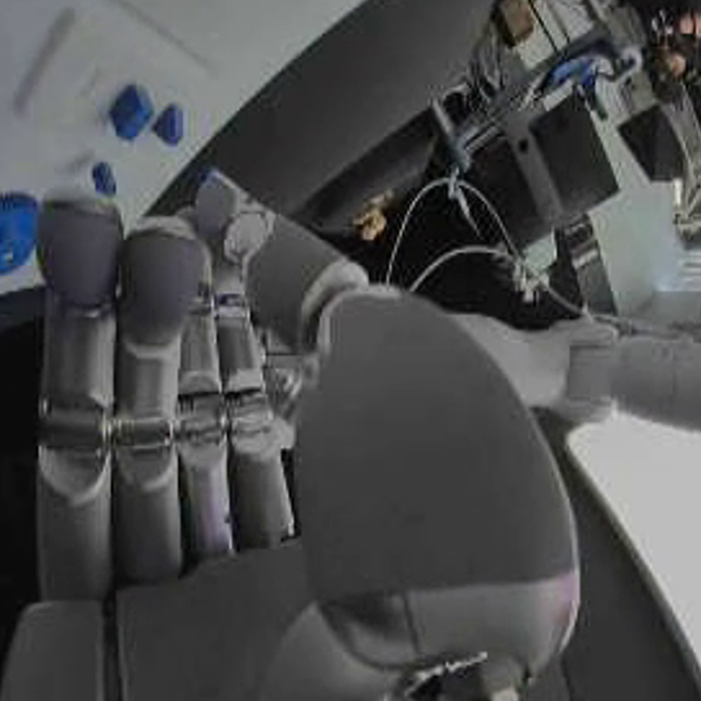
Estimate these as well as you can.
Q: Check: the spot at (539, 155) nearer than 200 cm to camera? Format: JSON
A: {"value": true}
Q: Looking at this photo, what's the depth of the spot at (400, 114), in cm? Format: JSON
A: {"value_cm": 54.2}
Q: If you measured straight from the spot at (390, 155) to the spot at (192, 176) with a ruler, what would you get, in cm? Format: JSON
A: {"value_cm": 118.9}
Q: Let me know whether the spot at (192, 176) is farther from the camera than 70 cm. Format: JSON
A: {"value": false}
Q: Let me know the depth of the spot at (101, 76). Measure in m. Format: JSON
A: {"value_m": 0.122}
